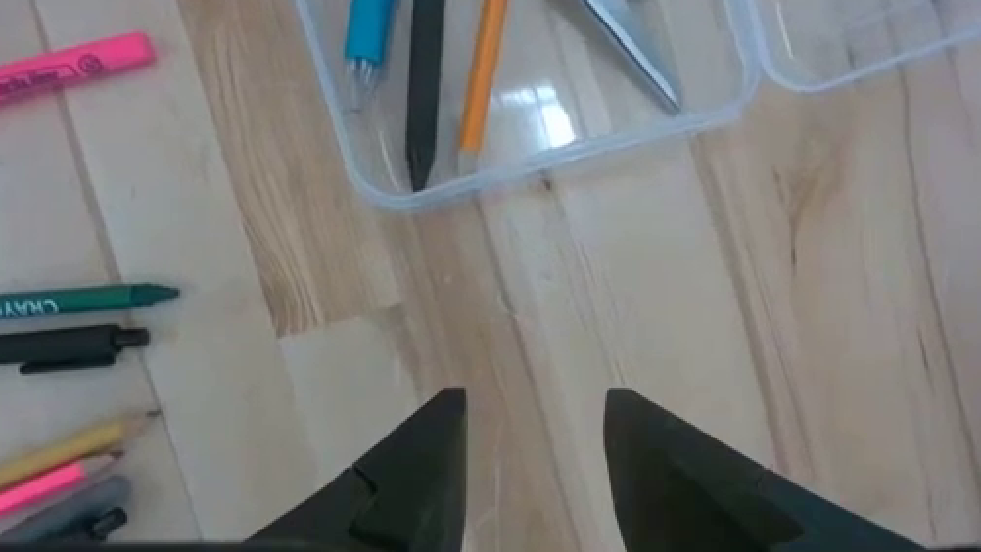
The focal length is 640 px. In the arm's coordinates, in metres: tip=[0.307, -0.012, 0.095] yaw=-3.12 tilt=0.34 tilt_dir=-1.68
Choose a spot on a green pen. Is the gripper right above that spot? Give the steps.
Green pen: pixel (20, 306)
Going straight down, the gripper lands at: (494, 353)
Error right in the picture: about -0.153 m
Error up in the picture: about 0.016 m
Picture right, in the arm's axes = (cos(yaw), sin(yaw)) = (cos(-3.12), sin(-3.12)) = (-1.000, -0.022)
Picture up, in the arm's axes = (-sin(yaw), cos(yaw)) = (0.022, -1.000)
Move = error right * picture right + error up * picture up = -0.153 * (-1.000, -0.022) + 0.016 * (0.022, -1.000) = (0.153, -0.013) m
Goal = tip + move = (0.307, -0.012) + (0.153, -0.013) = (0.460, -0.025) m
Length of the move = sqrt(0.153^2 + (-0.013)^2) = 0.154 m
Lined up (within 0.02 m)? 0.154 >= 0.02, so no
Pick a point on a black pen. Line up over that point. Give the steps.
Black pen: pixel (69, 349)
Going straight down, the gripper lands at: (494, 353)
Error right in the picture: about -0.138 m
Error up in the picture: about 0.003 m
Picture right, in the arm's axes = (cos(yaw), sin(yaw)) = (cos(-3.12), sin(-3.12)) = (-1.000, -0.022)
Picture up, in the arm's axes = (-sin(yaw), cos(yaw)) = (0.022, -1.000)
Move = error right * picture right + error up * picture up = -0.138 * (-1.000, -0.022) + 0.003 * (0.022, -1.000) = (0.138, 0.000) m
Goal = tip + move = (0.307, -0.012) + (0.138, 0.000) = (0.445, -0.012) m
Length of the move = sqrt(0.138^2 + 0.000^2) = 0.138 m
Lined up to begin with (within 0.02 m)? 0.138 >= 0.02, so no
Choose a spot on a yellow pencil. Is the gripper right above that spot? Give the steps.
Yellow pencil: pixel (108, 435)
Going straight down, the gripper lands at: (494, 353)
Error right in the picture: about -0.129 m
Error up in the picture: about -0.026 m
Picture right, in the arm's axes = (cos(yaw), sin(yaw)) = (cos(-3.12), sin(-3.12)) = (-1.000, -0.022)
Picture up, in the arm's axes = (-sin(yaw), cos(yaw)) = (0.022, -1.000)
Move = error right * picture right + error up * picture up = -0.129 * (-1.000, -0.022) + (-0.026) * (0.022, -1.000) = (0.128, 0.029) m
Goal = tip + move = (0.307, -0.012) + (0.128, 0.029) = (0.435, 0.017) m
Length of the move = sqrt(0.128^2 + 0.029^2) = 0.131 m
Lined up (within 0.02 m)? 0.131 >= 0.02, so no
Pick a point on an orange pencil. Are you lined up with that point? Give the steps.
Orange pencil: pixel (490, 36)
Going straight down, the gripper lands at: (494, 353)
Error right in the picture: about -0.002 m
Error up in the picture: about 0.107 m
Picture right, in the arm's axes = (cos(yaw), sin(yaw)) = (cos(-3.12), sin(-3.12)) = (-1.000, -0.022)
Picture up, in the arm's axes = (-sin(yaw), cos(yaw)) = (0.022, -1.000)
Move = error right * picture right + error up * picture up = -0.002 * (-1.000, -0.022) + 0.107 * (0.022, -1.000) = (0.004, -0.107) m
Goal = tip + move = (0.307, -0.012) + (0.004, -0.107) = (0.311, -0.119) m
Length of the move = sqrt(0.004^2 + (-0.107)^2) = 0.107 m
Lined up (within 0.02 m)? 0.107 >= 0.02, so no
